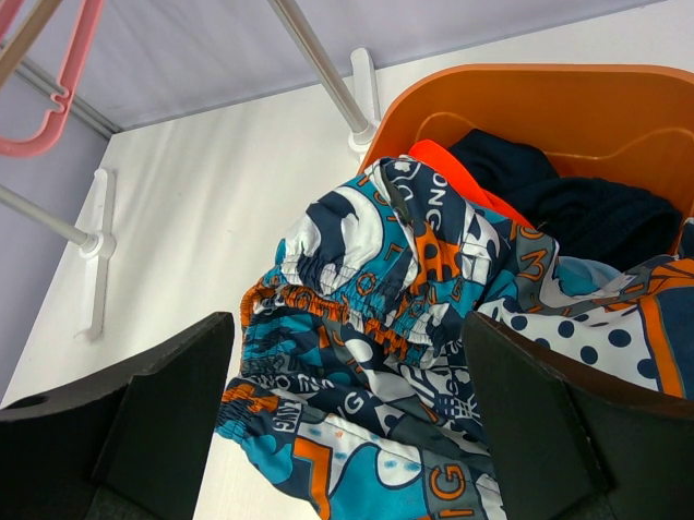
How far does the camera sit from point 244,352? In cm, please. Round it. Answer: Depth: 33 cm.
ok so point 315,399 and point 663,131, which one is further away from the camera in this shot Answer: That's point 663,131.
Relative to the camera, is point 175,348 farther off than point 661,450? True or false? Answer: true
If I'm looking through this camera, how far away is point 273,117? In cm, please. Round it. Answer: It's 75 cm away.
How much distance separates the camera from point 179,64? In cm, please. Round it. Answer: 77 cm from the camera.
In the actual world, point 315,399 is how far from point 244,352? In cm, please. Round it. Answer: approx 7 cm
